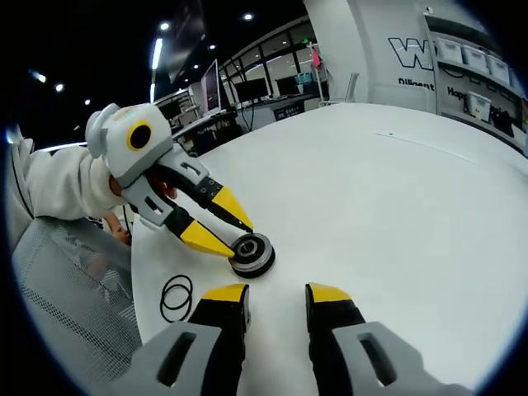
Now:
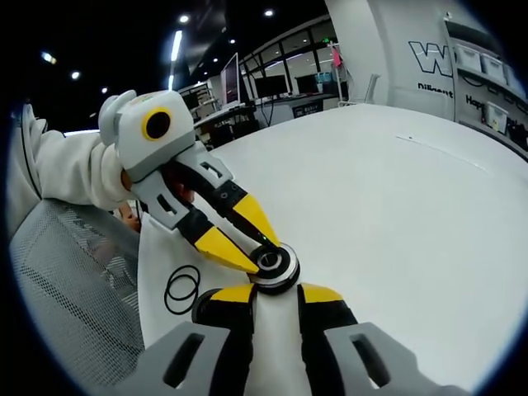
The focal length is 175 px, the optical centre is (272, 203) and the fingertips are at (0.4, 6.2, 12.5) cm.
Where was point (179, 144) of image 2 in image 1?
[160, 149]
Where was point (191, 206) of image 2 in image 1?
[175, 205]
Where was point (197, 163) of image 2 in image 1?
[177, 164]
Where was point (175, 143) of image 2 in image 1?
[156, 149]
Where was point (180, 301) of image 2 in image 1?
[175, 310]
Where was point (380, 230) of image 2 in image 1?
[364, 226]
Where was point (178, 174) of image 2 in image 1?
[161, 176]
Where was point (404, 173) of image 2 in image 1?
[386, 170]
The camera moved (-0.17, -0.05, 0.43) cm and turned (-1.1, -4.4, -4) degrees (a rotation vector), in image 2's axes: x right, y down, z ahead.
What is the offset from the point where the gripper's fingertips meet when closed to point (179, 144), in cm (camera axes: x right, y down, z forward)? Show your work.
Match in image 1: (160, 149)
Lens distortion: too large to triangulate
Depth by eye ≈ 13.9 cm
Right of the camera ≈ -8.5 cm
Down from the camera ≈ -5.4 cm
From the fingertips = (right, down, depth) - fingertips = (-8.5, -5.4, 13.9) - (0.4, 6.2, 12.5) = (-8.9, -11.6, 1.4) cm
Would closing now pinch that exact spot? no
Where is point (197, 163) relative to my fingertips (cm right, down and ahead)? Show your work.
Match in image 1: (177, 164)
Lens distortion: too large to triangulate
Depth by eye ≈ 15.1 cm
Right of the camera ≈ -7.0 cm
Down from the camera ≈ -3.7 cm
From the fingertips = (right, down, depth) - fingertips = (-7.0, -3.7, 15.1) - (0.4, 6.2, 12.5) = (-7.4, -9.9, 2.6) cm
Would closing now pinch that exact spot? no
